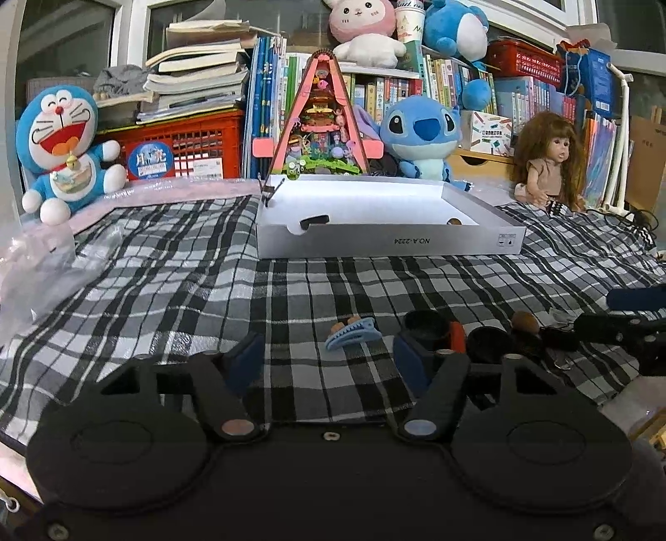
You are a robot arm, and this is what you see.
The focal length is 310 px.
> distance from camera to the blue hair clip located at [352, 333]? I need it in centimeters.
18.7 cm
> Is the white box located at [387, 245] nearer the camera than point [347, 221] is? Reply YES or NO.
YES
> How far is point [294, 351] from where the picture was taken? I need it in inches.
7.2 in
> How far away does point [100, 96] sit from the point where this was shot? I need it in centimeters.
42.8 cm
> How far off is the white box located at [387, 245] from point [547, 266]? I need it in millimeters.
203 mm
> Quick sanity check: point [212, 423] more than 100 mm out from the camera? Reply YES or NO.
NO
